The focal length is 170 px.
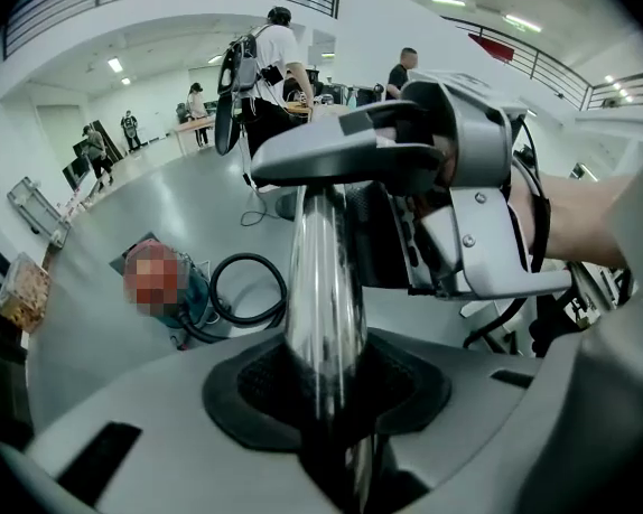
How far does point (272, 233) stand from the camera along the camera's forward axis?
1241 millimetres

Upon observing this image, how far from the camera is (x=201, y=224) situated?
4.084 ft

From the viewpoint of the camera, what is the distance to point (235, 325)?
32.51 inches

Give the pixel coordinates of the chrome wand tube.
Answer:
(324, 287)

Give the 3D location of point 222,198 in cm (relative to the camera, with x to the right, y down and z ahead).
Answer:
(-98.3, -56.4, 147.4)

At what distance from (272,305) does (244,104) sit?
1.330m

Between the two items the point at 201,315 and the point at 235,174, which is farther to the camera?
the point at 235,174

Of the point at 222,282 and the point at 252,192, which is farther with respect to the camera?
the point at 252,192

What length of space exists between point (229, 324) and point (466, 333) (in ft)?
4.704

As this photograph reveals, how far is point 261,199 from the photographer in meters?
1.486

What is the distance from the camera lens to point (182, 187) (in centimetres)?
159.3

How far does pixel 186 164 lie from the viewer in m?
2.029

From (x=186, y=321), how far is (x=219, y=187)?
1.578 metres

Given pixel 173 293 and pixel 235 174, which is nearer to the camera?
pixel 173 293

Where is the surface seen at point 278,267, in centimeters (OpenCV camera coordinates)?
(-27.7, 6.6, 107.1)

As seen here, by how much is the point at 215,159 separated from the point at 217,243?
187.7cm

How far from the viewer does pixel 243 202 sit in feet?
4.763

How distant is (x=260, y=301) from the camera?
0.922 meters
